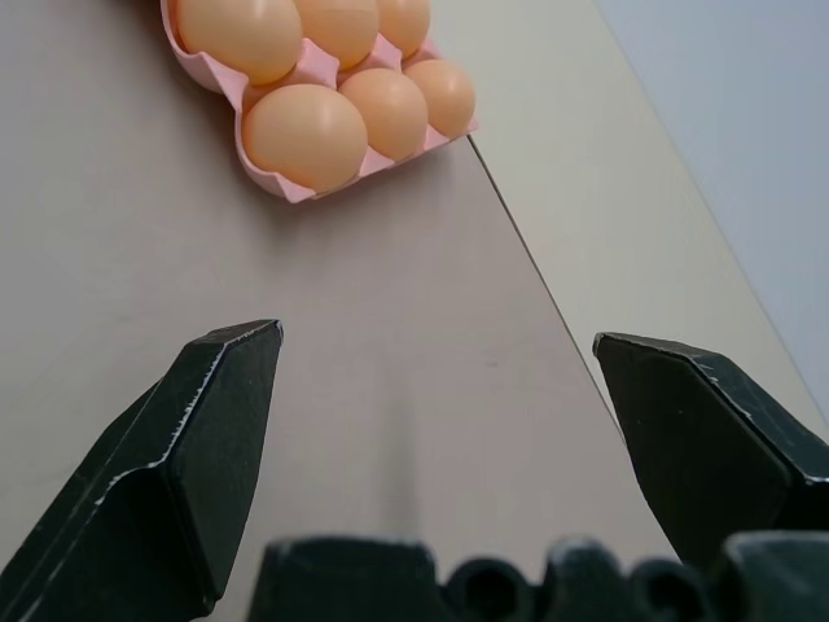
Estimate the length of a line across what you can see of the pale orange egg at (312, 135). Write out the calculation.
Actual span ≈ 4.2 cm
Opposite edges: (250, 110), (363, 156)
Apparent span = √((363 − 250)² + (156 − 110)²) = 122 px
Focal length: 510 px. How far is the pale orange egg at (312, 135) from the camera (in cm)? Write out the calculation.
Depth = focal length × actual span ÷ apparent span = 510 × 4.2 ÷ 122 = 17.6 cm
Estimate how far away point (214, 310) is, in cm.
16.8
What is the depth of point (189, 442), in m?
0.061
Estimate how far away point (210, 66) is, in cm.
16.0
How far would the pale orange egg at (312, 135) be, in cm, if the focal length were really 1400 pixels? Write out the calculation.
Depth = focal length × actual span ÷ apparent span = 1400 × 4.2 ÷ 122 = 48.2 cm
